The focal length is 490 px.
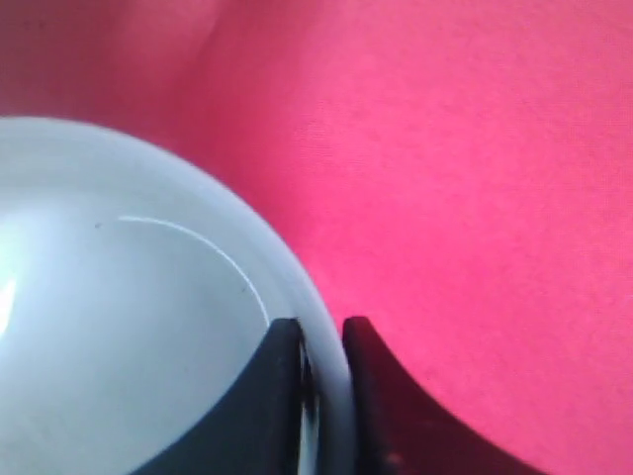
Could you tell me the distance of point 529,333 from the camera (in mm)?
138

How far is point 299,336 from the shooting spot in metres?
0.10

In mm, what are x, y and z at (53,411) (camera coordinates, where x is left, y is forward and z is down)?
(73, 138, 54)

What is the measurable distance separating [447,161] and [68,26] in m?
0.11

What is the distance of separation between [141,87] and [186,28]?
0.02 m

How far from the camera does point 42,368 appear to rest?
13.8 centimetres

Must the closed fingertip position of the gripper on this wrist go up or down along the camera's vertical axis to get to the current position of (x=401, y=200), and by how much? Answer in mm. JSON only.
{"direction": "up", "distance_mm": 39}

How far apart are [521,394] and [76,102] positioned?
0.15m

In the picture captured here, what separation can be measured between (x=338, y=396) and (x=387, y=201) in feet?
0.20

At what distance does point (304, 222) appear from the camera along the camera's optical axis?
0.14 meters

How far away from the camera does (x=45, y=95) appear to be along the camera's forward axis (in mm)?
142

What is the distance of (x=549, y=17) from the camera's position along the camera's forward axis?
116 millimetres

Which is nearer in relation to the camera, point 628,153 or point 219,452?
point 219,452

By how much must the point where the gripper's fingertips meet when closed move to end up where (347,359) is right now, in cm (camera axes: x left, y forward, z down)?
(-0.5, -2.6, -0.6)

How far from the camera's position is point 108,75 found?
0.449 feet

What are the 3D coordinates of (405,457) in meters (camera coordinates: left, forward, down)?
(-0.012, 0.063, 0.031)

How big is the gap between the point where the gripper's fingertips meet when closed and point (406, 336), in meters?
0.03

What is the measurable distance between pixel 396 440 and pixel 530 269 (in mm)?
83

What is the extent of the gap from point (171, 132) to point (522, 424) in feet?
0.44

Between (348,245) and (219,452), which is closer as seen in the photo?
(219,452)

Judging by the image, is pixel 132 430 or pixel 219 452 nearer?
pixel 219 452

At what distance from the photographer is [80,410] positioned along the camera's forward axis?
0.453 ft

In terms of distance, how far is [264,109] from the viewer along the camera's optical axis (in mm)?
132

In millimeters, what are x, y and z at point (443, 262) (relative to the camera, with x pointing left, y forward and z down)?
(-36, 136, 12)

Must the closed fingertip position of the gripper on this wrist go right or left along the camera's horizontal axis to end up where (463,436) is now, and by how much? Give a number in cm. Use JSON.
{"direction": "right", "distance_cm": 1.9}
